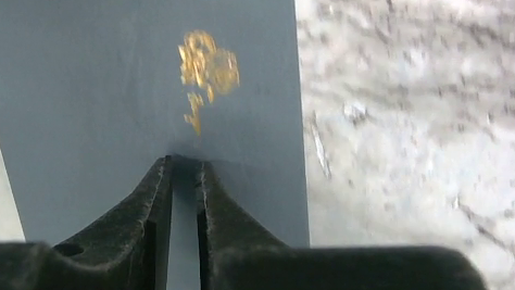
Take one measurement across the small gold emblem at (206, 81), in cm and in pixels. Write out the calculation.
Physical span ≈ 1.9 cm
Edge pixels: (183, 83), (238, 79)
Apparent span = √((238 − 183)² + (83 − 79)²) = 55 px
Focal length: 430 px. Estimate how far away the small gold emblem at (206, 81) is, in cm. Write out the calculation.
Depth = focal length × physical span / apparent span = 430 × 1.9 / 55 = 14.9 cm
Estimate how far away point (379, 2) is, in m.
0.131
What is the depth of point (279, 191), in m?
0.153
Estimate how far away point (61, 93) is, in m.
0.151
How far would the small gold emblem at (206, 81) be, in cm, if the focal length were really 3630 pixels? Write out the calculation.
Depth = focal length × physical span / apparent span = 3630 × 1.9 / 55 = 125.4 cm
